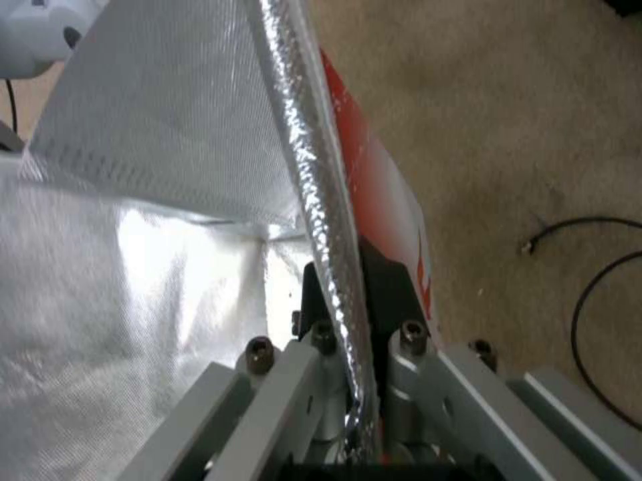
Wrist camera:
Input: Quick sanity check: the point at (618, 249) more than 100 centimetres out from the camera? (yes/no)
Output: No
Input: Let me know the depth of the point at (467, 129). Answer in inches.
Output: Roughly 27.4 inches
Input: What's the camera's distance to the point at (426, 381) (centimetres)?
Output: Roughly 8.7 centimetres
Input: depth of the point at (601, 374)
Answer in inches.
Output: Roughly 19.4 inches
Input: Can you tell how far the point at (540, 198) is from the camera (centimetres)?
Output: Roughly 61.4 centimetres
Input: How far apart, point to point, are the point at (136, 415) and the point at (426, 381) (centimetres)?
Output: Roughly 21.9 centimetres
